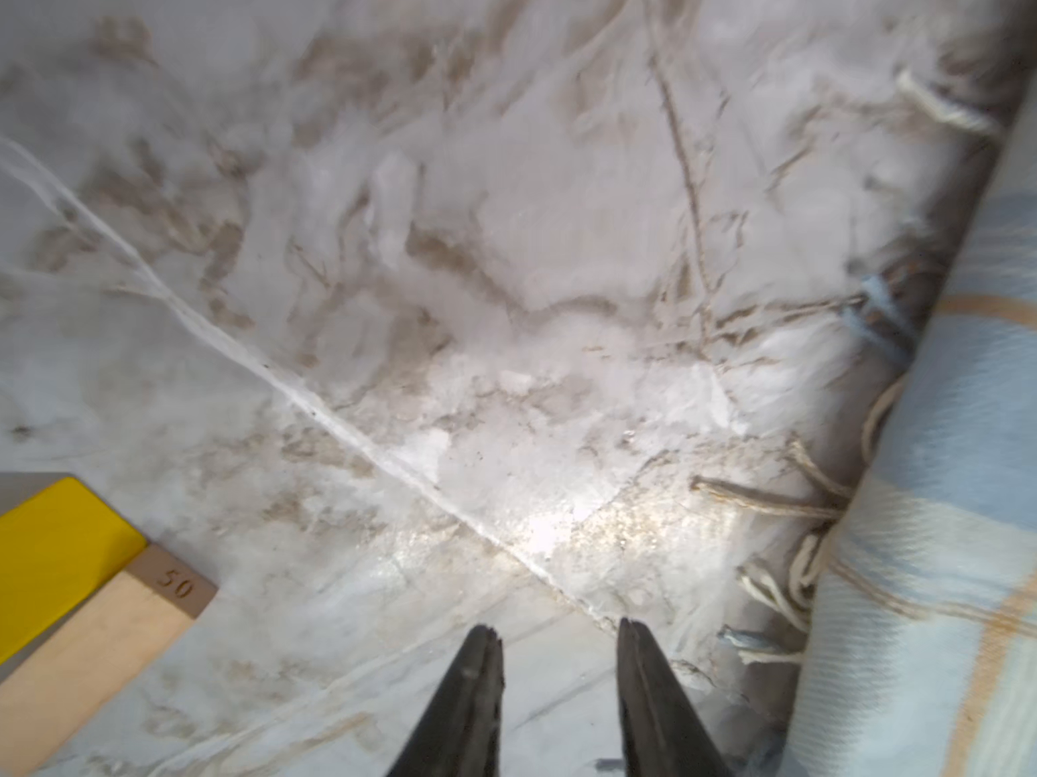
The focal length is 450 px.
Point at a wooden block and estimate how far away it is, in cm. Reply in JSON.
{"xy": [126, 624], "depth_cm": 13.3}
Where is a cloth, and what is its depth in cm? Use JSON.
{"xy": [1011, 644], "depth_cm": 15.4}
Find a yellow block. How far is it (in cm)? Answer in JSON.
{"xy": [32, 563], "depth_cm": 12.5}
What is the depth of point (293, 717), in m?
0.163
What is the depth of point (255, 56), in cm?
11.8
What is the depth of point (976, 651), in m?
0.153
